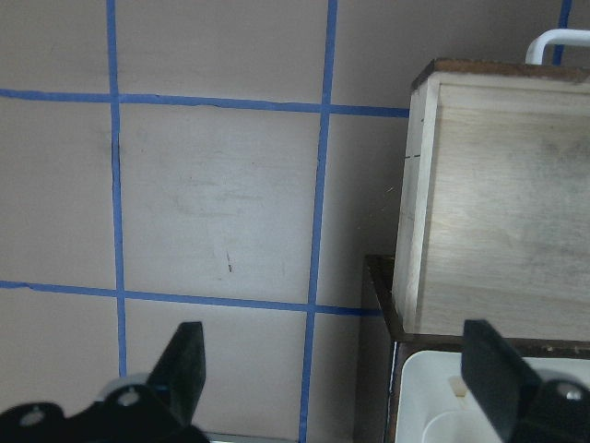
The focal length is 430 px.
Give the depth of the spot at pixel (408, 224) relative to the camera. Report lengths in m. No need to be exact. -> around 0.35 m
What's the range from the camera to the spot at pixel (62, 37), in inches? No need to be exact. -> around 19 in
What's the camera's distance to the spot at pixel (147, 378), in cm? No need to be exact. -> around 11 cm
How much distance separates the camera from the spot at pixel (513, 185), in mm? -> around 366 mm
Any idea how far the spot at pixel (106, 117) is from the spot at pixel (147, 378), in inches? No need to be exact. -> around 18 in
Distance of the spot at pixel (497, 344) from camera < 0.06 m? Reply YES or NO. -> NO
